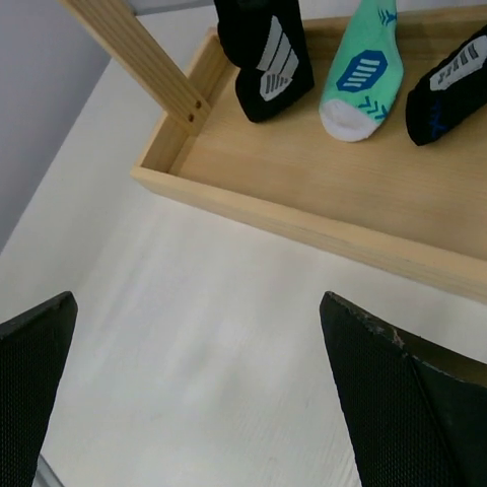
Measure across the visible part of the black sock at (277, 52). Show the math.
True size ≈ 7.6 cm
Edge pixels: (232, 62), (305, 47)
Apparent size = sqrt((305 - 232)^2 + (62 - 47)^2) = 75 px
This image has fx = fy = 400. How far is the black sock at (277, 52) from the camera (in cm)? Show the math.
Depth = focal length * true size / apparent size = 400 * 7.6 / 75 = 40.5 cm
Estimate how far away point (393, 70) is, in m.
0.362
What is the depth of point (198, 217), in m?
0.494
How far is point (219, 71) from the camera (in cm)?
55.4
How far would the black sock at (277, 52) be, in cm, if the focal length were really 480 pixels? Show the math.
Depth = focal length * true size / apparent size = 480 * 7.6 / 75 = 48.6 cm
